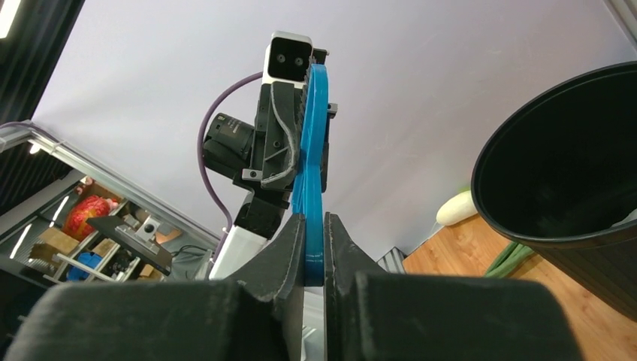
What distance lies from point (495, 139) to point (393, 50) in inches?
13.20

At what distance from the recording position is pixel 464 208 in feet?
2.47

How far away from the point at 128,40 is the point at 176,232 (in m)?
0.46

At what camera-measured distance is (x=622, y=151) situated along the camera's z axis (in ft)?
1.42

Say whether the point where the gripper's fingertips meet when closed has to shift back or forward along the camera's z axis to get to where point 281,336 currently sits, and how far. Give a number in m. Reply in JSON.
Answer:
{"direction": "back", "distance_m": 0.092}

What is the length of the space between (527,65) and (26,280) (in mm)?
4788

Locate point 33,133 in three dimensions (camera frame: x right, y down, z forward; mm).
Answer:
(-631, -101, 715)

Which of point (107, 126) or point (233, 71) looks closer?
point (233, 71)

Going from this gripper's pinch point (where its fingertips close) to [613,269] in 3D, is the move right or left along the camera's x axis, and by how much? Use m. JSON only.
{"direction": "right", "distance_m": 0.301}

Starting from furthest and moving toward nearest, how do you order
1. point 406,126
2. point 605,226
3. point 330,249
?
1. point 406,126
2. point 605,226
3. point 330,249

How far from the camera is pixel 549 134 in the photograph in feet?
1.48

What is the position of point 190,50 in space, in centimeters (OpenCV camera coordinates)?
(-26.0, -26.8, 66.8)

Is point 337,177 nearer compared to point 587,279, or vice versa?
point 587,279

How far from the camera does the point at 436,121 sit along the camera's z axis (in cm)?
76.6

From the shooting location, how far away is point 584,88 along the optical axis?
0.40 meters

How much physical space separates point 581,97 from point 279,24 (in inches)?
20.79

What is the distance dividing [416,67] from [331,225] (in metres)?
0.68

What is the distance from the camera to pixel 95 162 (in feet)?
2.54

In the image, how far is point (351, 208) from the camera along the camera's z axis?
0.87 metres

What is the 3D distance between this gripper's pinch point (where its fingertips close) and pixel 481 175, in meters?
0.38

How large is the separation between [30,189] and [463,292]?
5.44 meters

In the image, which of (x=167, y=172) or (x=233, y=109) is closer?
(x=233, y=109)

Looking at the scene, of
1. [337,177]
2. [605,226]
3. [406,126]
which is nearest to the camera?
[605,226]

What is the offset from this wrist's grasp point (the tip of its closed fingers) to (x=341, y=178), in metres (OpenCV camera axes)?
(0.073, -0.018, 0.682)

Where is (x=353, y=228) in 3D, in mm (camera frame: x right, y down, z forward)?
(107, 138, 900)

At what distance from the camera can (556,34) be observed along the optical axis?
68.3 centimetres

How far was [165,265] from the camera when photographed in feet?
2.56
